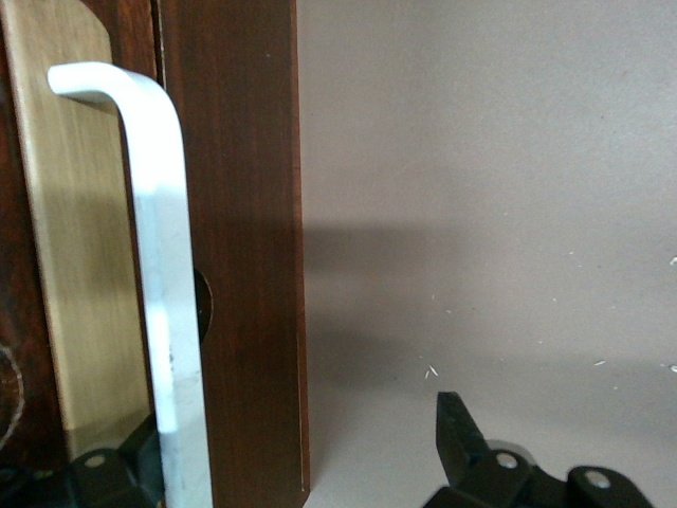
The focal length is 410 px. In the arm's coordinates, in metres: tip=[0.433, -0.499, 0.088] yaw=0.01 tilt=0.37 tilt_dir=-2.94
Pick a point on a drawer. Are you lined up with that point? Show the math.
Drawer: at (243, 255)
Spot straight below the gripper: (381, 336)
Gap right in the image: about -0.050 m
Gap up in the image: about 0.059 m
Image right, in the arm's axes = (cos(yaw), sin(yaw)) = (cos(0.01), sin(0.01)) = (1.000, 0.010)
Image up, in the arm's axes = (-sin(yaw), cos(yaw)) = (-0.010, 1.000)
Move = gap right * image right + gap up * image up = -0.050 * (1.000, 0.010) + 0.059 * (-0.010, 1.000) = (-0.051, 0.058) m
Goal = tip + move = (0.433, -0.499) + (-0.051, 0.058) = (0.382, -0.441) m
Distance to move = sqrt((-0.051)^2 + 0.058^2) = 0.077 m
Lined up (within 0.02 m)? 0.077 >= 0.02, so no
